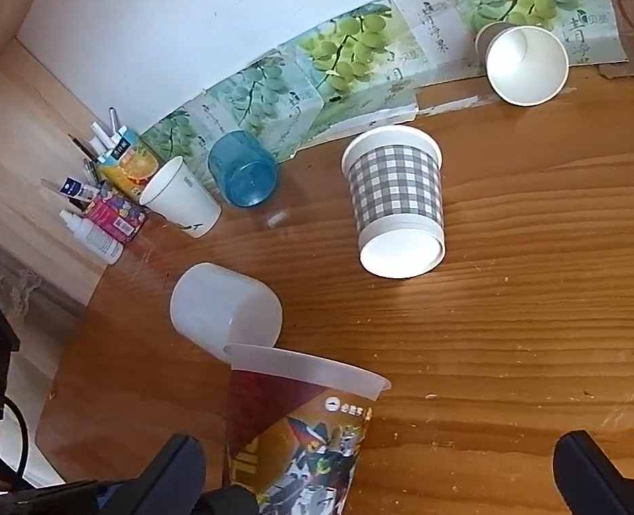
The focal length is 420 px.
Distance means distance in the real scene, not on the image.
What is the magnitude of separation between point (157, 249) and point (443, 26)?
0.47 metres

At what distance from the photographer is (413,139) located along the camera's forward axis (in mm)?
270

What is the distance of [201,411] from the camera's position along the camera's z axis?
32.2 cm

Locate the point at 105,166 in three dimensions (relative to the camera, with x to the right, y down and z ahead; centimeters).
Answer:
(-35.8, -16.1, 63.4)

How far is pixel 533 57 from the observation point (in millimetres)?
283

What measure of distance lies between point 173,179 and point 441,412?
37.8 centimetres

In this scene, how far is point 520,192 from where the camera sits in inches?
10.41

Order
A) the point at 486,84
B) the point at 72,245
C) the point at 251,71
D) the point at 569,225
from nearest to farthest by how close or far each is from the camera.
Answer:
the point at 569,225 < the point at 486,84 < the point at 251,71 < the point at 72,245

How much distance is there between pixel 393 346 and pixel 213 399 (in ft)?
0.53

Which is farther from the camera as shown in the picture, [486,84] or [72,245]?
[72,245]

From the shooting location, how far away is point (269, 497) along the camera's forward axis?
16.4 cm

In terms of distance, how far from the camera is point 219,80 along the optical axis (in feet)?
1.83

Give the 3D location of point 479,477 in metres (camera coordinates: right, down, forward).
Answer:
(0.077, 0.106, 0.173)

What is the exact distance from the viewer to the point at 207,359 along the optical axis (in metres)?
0.36

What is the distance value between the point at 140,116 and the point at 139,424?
0.53 m

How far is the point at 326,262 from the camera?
33.6cm

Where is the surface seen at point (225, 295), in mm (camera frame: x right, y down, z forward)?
(-66, 26, 298)

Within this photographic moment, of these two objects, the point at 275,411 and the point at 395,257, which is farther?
the point at 395,257

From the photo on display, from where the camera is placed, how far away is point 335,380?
0.17 m

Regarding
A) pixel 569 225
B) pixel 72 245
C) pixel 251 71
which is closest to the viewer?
pixel 569 225

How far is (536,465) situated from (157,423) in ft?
1.05

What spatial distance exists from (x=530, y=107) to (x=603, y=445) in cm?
27.9

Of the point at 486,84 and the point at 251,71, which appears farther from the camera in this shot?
the point at 251,71
